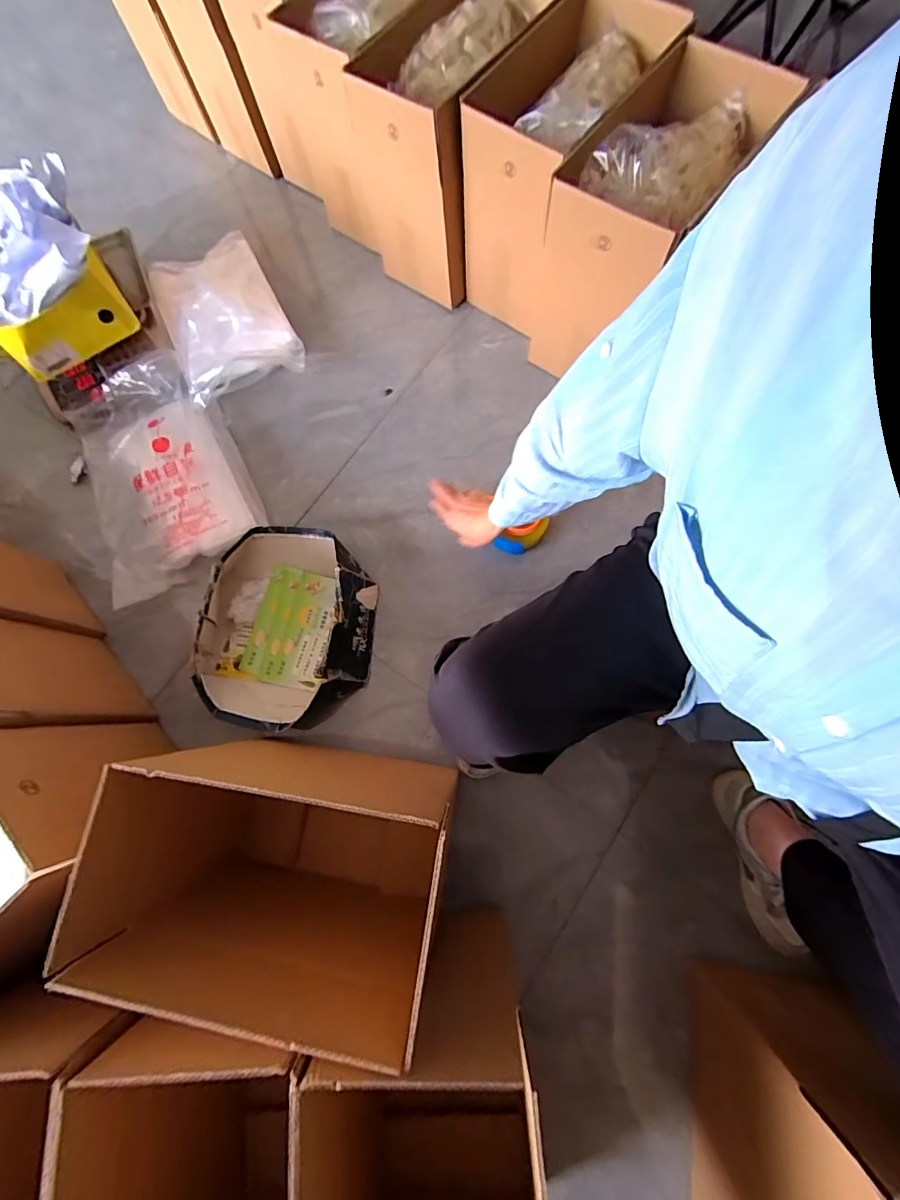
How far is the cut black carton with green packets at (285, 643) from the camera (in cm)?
78.0
